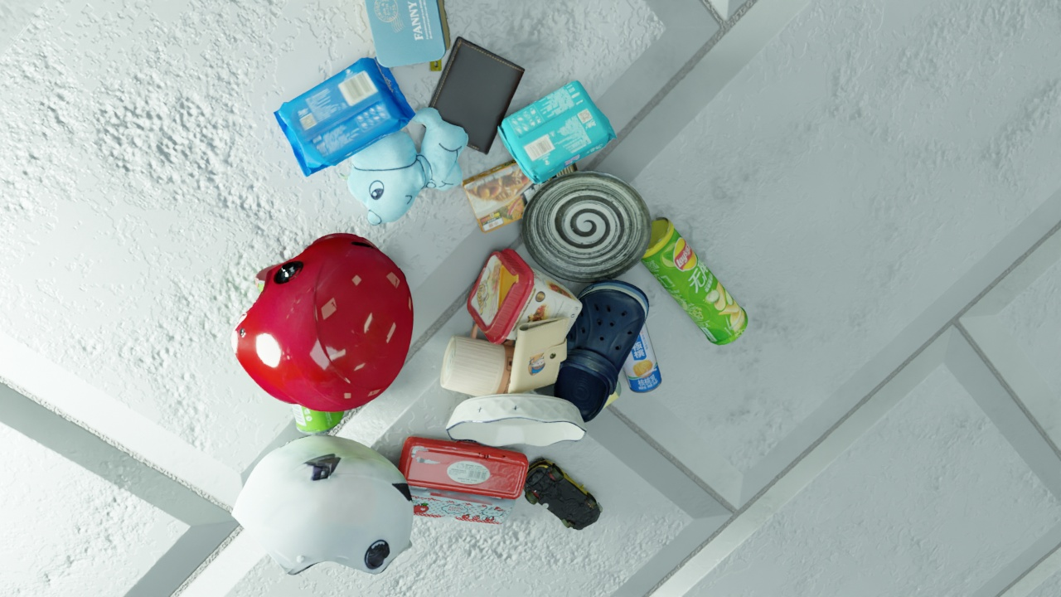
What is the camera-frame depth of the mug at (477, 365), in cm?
110.4
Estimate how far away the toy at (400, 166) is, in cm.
98.0
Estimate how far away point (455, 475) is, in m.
1.165
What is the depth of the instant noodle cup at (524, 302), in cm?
106.6
